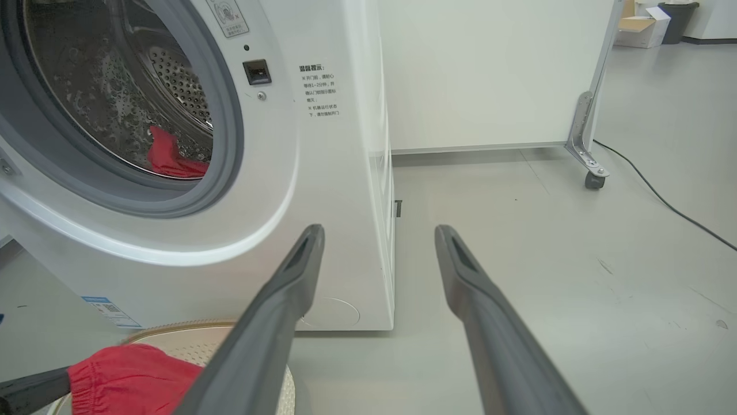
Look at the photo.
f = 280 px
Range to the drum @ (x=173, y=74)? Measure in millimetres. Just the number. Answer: 566
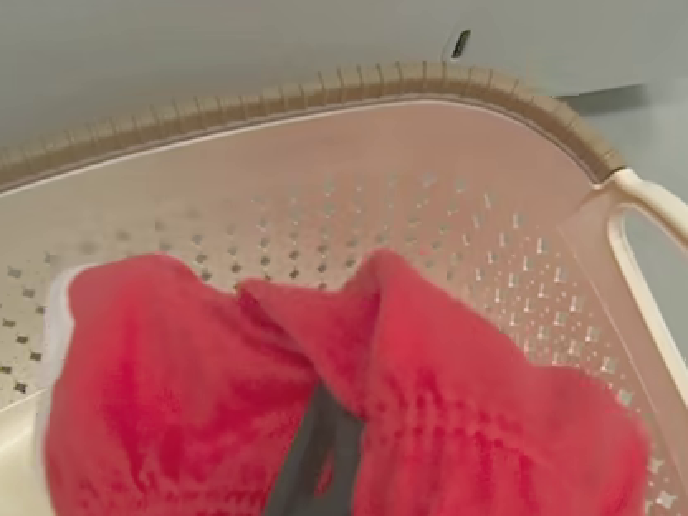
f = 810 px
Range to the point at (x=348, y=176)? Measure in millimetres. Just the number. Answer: 254
